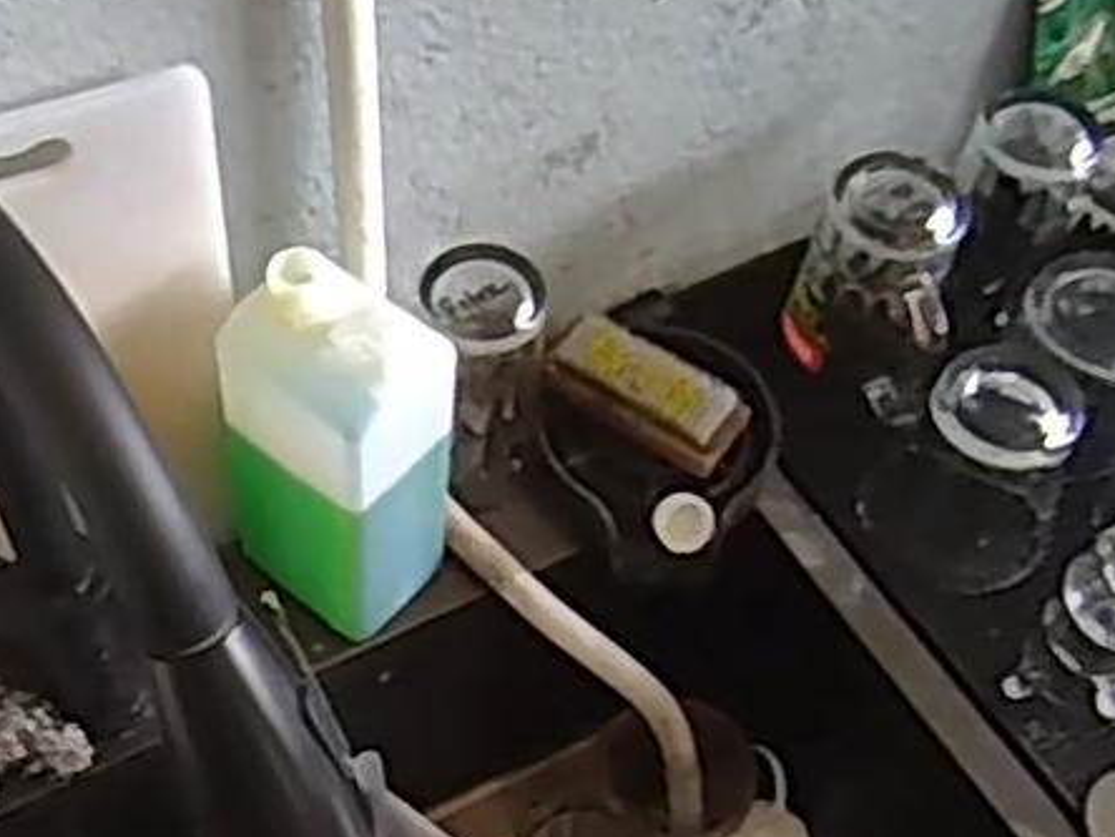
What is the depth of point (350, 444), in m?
0.683
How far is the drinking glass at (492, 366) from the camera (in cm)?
77.2
